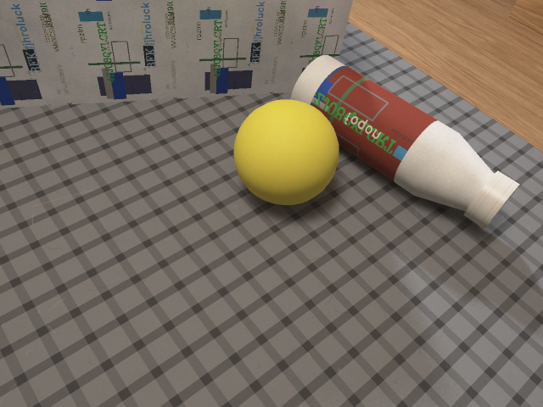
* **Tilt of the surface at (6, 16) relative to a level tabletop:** 90°
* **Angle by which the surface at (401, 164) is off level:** 78°
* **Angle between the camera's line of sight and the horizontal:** 50°
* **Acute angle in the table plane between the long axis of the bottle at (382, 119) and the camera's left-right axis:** 43°
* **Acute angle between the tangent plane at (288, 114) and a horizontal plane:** 7°
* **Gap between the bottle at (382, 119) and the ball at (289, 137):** 0.6 in
